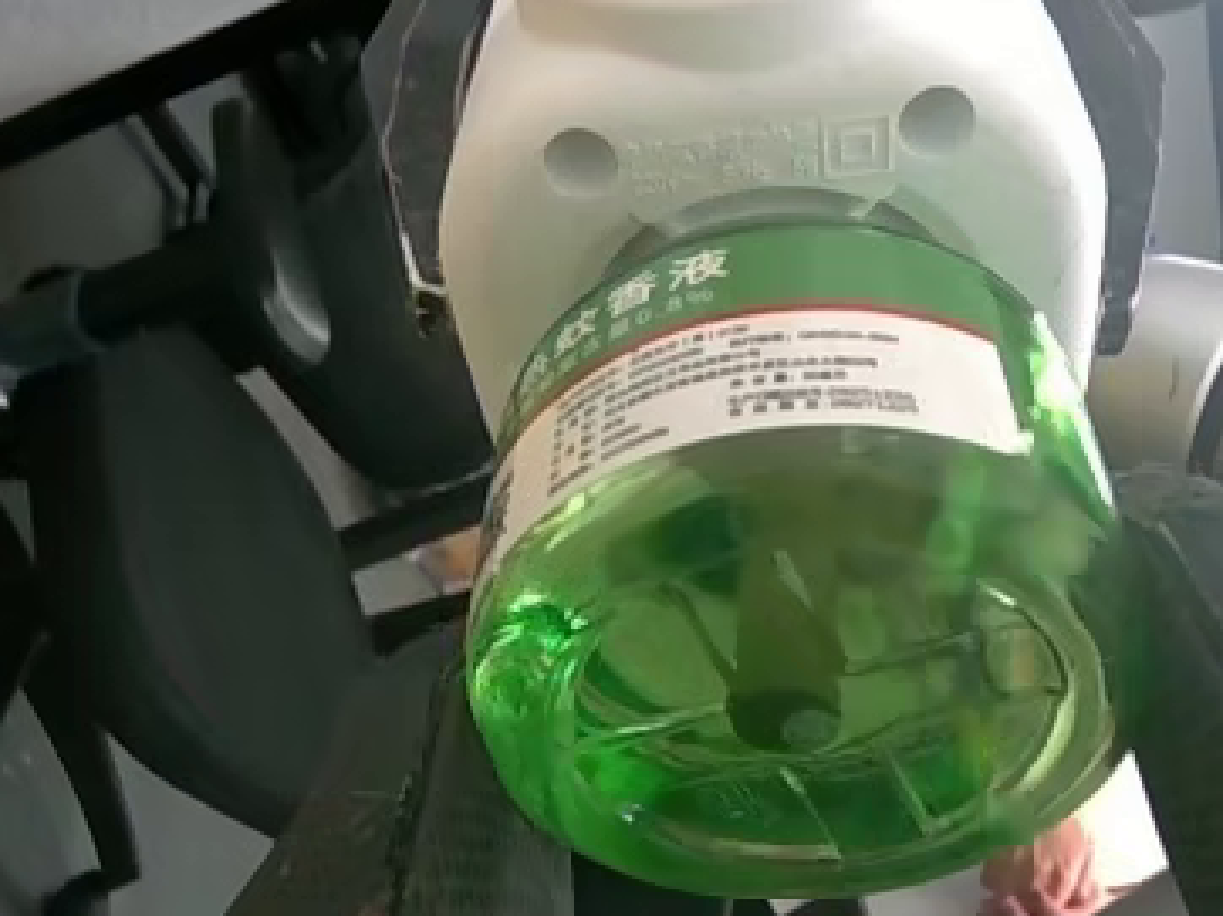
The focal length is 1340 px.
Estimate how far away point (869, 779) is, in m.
0.094
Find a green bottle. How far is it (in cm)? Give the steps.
Position in the image: (795, 613)
Edges: (795, 228), (795, 894)
Apparent span = 894 - 228 = 666 px
Actual span ≈ 4.6 cm
Depth = focal length * actual span / apparent span = 1340 * 4.6 / 666 = 9.3 cm
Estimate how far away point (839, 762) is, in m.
0.093
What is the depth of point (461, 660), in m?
0.094
